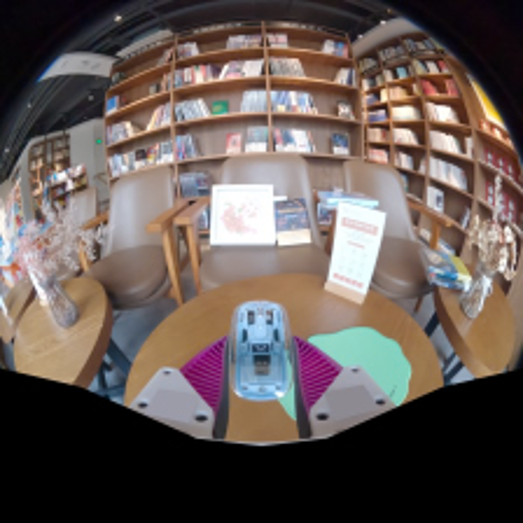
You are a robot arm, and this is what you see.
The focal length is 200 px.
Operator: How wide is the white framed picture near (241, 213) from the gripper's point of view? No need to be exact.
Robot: 30 centimetres
